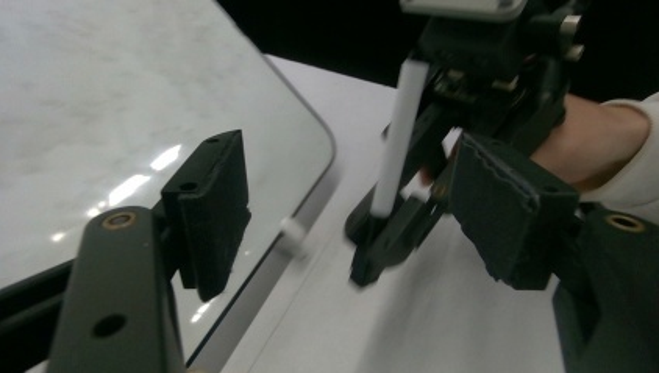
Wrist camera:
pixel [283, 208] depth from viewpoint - 268 millimetres.
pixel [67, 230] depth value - 176 millimetres.
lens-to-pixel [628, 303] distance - 54 millimetres.
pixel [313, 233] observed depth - 299 millimetres.
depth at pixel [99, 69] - 213 millimetres.
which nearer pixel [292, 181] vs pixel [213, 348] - Pixel [213, 348].
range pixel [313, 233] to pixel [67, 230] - 175 millimetres.
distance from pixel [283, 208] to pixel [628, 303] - 230 millimetres.
